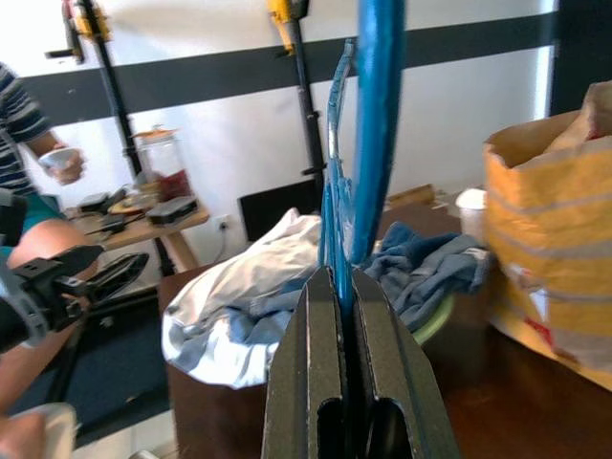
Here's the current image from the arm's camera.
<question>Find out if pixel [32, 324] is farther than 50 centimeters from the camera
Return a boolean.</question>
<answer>false</answer>
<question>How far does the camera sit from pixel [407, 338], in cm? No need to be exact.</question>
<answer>8 centimeters</answer>
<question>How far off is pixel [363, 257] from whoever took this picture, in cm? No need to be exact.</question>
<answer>7 centimeters</answer>
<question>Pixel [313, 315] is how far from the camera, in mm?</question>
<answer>81 millimeters</answer>
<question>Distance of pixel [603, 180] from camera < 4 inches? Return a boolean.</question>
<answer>false</answer>
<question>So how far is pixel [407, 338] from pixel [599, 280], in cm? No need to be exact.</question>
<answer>28 centimeters</answer>
